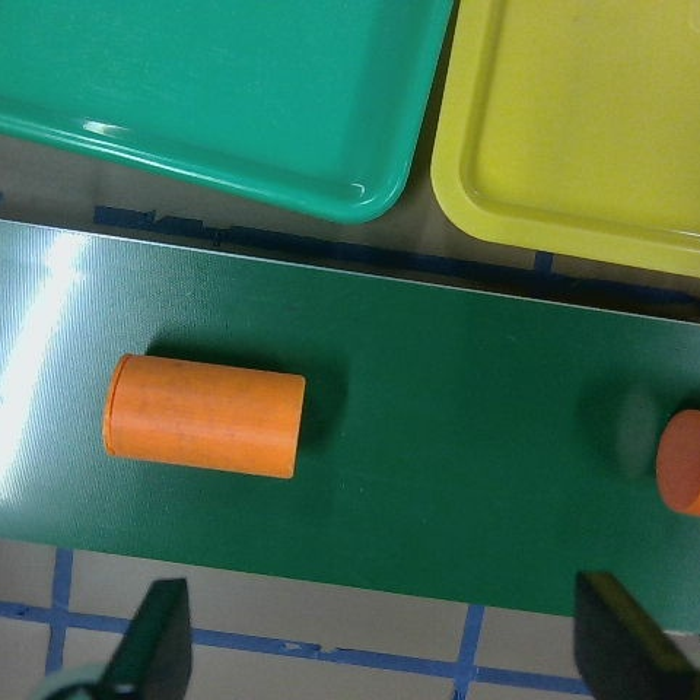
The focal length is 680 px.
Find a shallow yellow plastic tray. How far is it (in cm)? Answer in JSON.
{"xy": [614, 131], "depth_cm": 36.3}
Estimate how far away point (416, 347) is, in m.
0.312
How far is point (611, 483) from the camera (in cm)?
32.2
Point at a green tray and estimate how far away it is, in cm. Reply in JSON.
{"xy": [288, 105], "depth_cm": 35.8}
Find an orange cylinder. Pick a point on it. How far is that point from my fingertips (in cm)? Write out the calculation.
Where the fingertips would meet: at (378, 594), depth ~ 16.0 cm
Orange cylinder: at (174, 411), depth ~ 28.5 cm
Ahead = object depth - fingertip depth = 28.5 - 16.0 = 12.5 cm
Right of the fingertips ~ -7.6 cm
Down from the fingertips ~ -3.2 cm
Straight-line distance = sqrt(ahead**2 + right**2 + down**2) = sqrt(12.5**2 + (-7.6)**2 + (-3.2)**2) = 15.0 cm
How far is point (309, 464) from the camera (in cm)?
32.0
